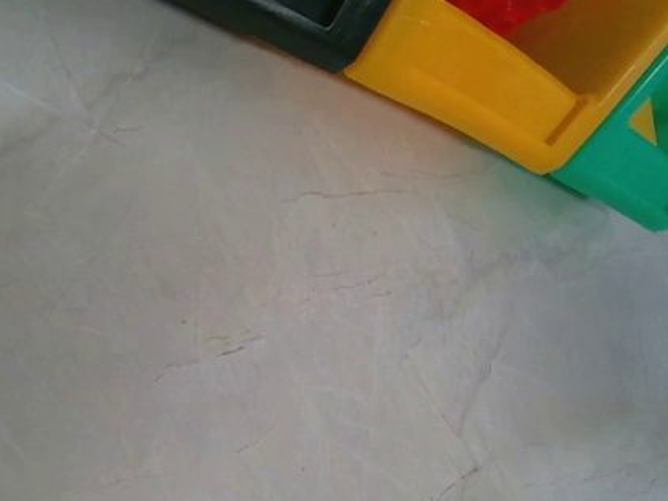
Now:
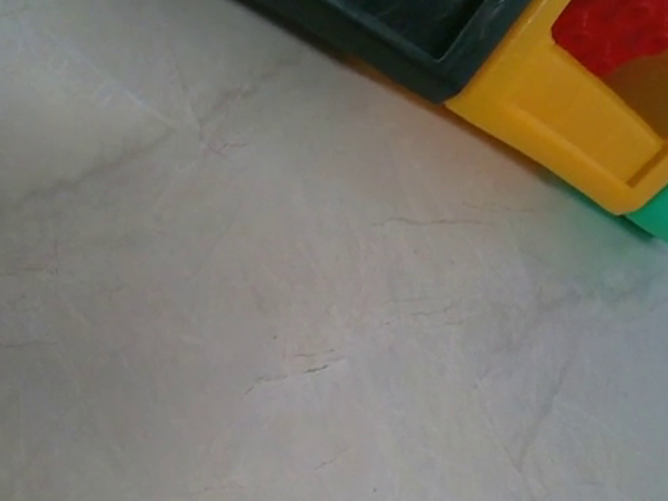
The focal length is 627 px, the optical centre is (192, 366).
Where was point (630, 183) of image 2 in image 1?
[549, 142]
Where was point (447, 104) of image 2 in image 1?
[346, 72]
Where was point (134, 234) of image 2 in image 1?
[21, 228]
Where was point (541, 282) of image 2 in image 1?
[472, 247]
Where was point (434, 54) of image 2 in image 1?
[322, 23]
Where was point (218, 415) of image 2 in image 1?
[126, 406]
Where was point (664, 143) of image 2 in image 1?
[578, 99]
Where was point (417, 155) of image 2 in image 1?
[330, 127]
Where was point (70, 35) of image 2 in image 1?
out of view
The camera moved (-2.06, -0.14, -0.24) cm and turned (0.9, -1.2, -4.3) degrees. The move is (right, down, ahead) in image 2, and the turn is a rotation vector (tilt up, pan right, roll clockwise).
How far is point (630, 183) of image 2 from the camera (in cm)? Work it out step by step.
In image 1: (549, 142)
Lens distortion: small
With the camera's turn undone = (549, 142) rotated by (-0.9, 1.2, 4.3) degrees = (580, 178)
Disparity in x = 580 - 630 = -50 px
Pixels from centre = 580 - 192 = 388 px
Depth = (focal length × move right - pixels from centre × move ahead) / disparity = (627 × (-2.06) - 388 × (-0.24)) / (-50) = (-1291.62 - (-93.12)) / (-50) = -1198.5 / (-50) = 24.0 cm
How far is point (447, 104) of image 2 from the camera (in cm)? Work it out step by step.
In image 1: (346, 72)
Lens distortion: small
With the camera's turn undone = (346, 72) rotated by (-0.9, 1.2, 4.3) degrees = (380, 95)
Disparity in x = 380 - 447 = -67 px
Pixels from centre = 380 - 192 = 188 px
Depth = (focal length × move right - pixels from centre × move ahead) / disparity = (627 × (-2.06) - 188 × (-0.24)) / (-67) = (-1291.62 - (-45.12)) / (-67) = -1246.5 / (-67) = 18.6 cm
